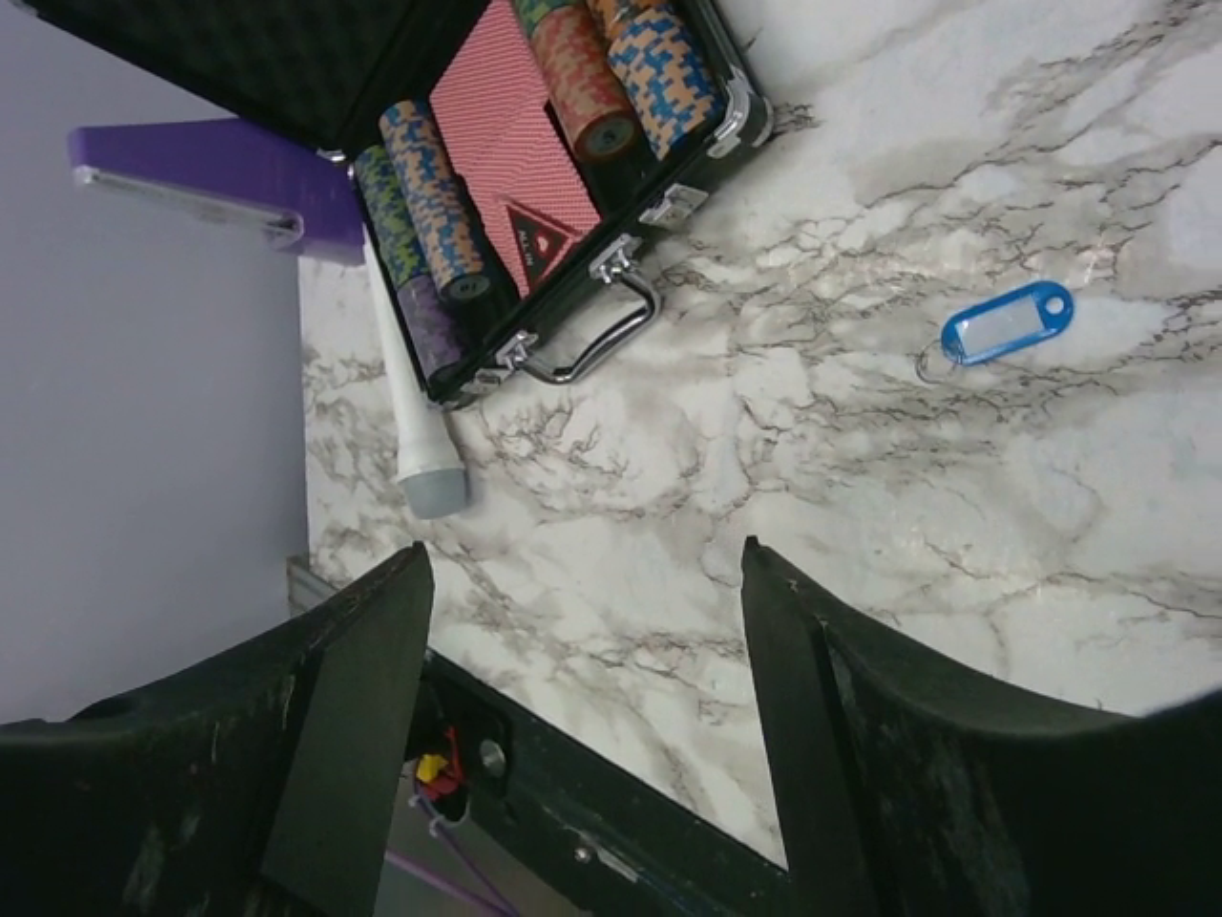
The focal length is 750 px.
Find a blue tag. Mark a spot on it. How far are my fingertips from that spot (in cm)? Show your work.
Where the fingertips would meet: pixel (585, 562), depth ≈ 14.9 cm
Blue tag: pixel (1033, 314), depth ≈ 28.4 cm
Ahead = object depth − fingertip depth = 28.4 − 14.9 = 13.5 cm
Right of the fingertips ≈ 16.6 cm
Down from the fingertips ≈ -7.6 cm
Distance = √(ahead² + right² + down²) = √(13.5² + 16.6² + (-7.6)²) = 22.7 cm
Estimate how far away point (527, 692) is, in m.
0.543
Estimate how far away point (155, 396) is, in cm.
69.4
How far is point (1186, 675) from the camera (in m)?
0.265
